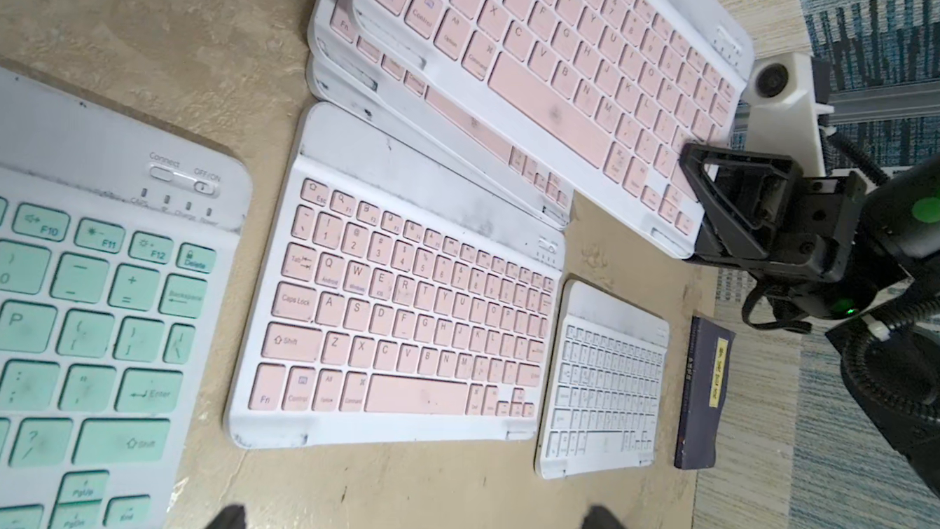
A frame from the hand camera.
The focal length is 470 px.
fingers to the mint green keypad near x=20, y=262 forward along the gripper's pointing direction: 6.4 cm
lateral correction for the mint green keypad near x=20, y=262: left 12.6 cm
